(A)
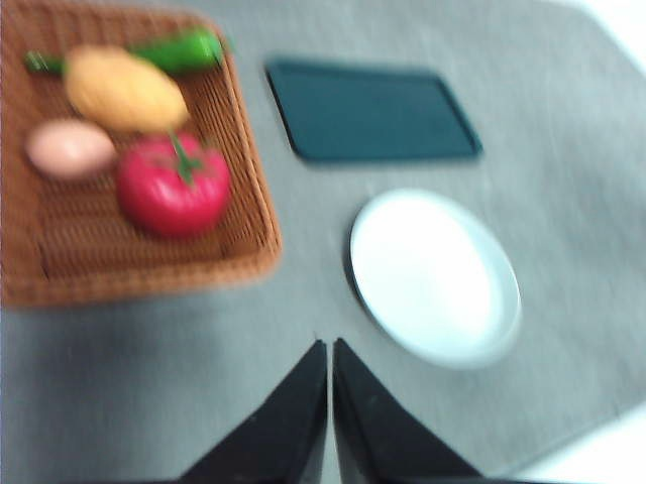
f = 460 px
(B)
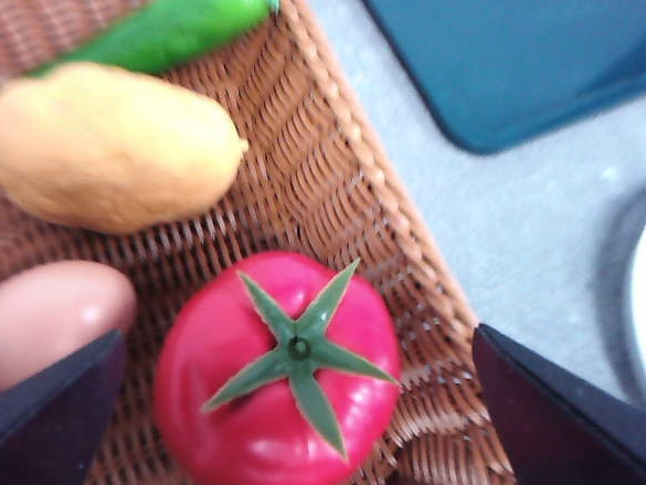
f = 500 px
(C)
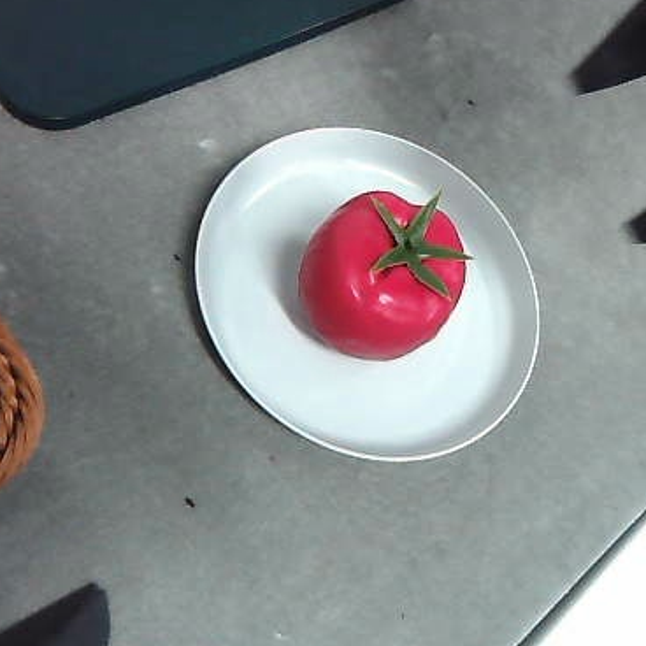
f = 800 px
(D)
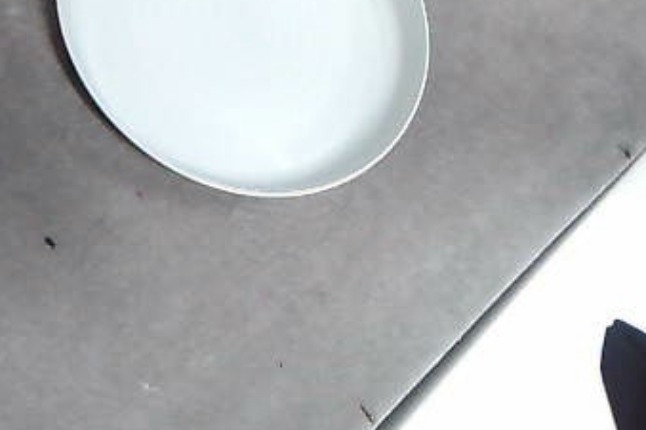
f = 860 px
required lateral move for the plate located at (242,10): left
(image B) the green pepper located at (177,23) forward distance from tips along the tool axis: 133 mm
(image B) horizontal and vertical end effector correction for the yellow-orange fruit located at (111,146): left: 70 mm, up: 32 mm
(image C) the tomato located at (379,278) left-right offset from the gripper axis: left: 13 mm
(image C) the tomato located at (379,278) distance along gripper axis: 249 mm
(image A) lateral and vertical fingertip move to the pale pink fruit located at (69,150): left: 197 mm, up: 14 mm
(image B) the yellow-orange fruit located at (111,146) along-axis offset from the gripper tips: 76 mm
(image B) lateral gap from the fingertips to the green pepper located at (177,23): left: 55 mm
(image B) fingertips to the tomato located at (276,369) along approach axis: 16 mm
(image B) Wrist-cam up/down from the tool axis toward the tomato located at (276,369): down
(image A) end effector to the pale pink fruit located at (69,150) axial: 243 mm
